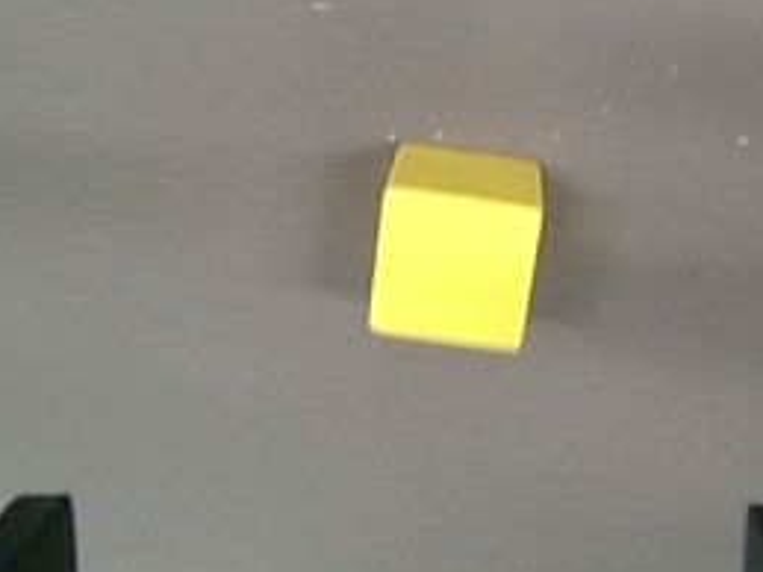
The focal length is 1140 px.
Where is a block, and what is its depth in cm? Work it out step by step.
Position in the image: (461, 222)
Endpoints: (443, 342), (471, 152)
Size in the image = √((471 − 443)² + (342 − 152)²) = 192 px
Actual size ≈ 6.5 cm
Depth = focal length × actual size / size in the image = 1140 × 6.5 / 192 = 38.6 cm
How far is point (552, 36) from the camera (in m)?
0.386
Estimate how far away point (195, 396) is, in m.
0.427
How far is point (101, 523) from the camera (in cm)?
44.4
